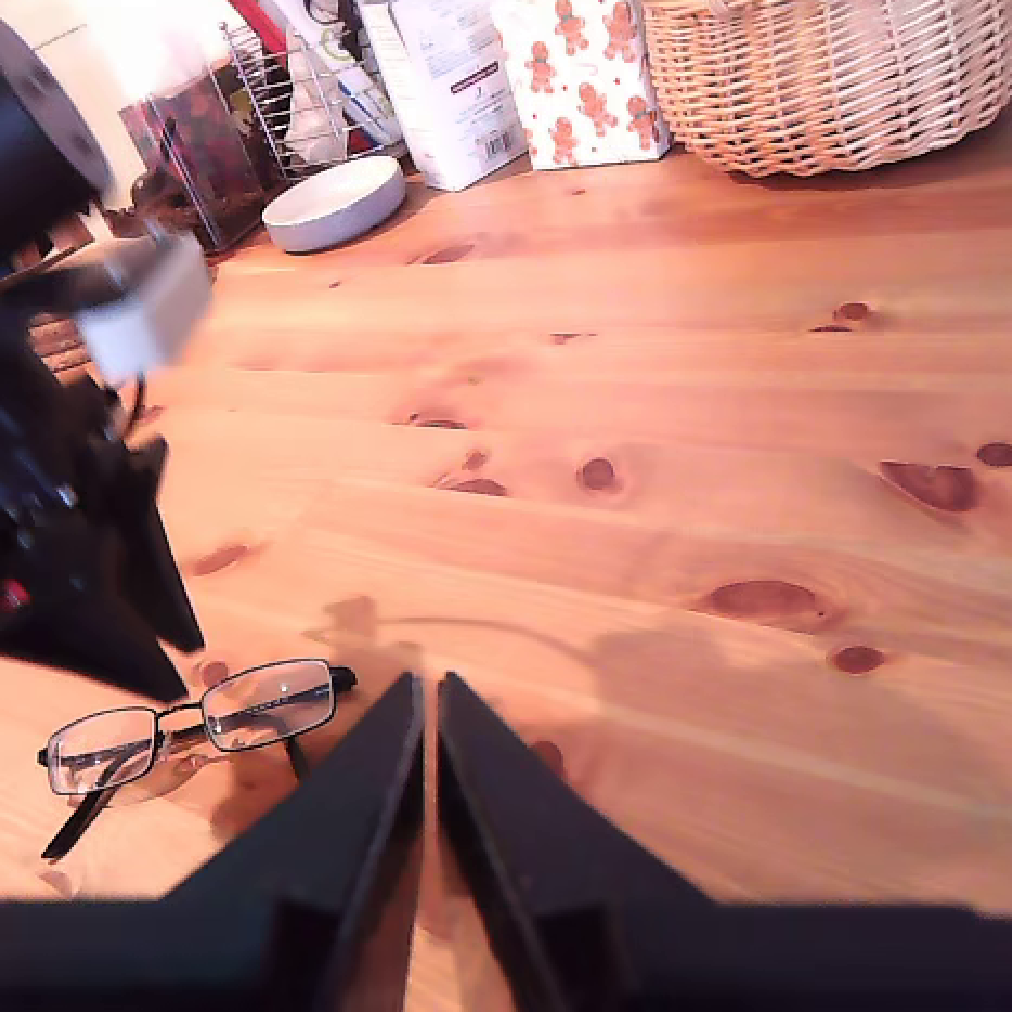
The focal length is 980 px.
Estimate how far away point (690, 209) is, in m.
0.635
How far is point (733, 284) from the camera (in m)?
0.534
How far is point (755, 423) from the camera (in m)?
0.426
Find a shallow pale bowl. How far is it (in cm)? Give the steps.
Position in the image: (336, 200)
Edges: (271, 238), (401, 173)
Apparent span = sqrt((401 - 271)^2 + (238 - 173)^2) = 145 px
Actual span ≈ 12.3 cm
Depth = focal length * actual span / apparent span = 980 * 12.3 / 145 = 83.1 cm
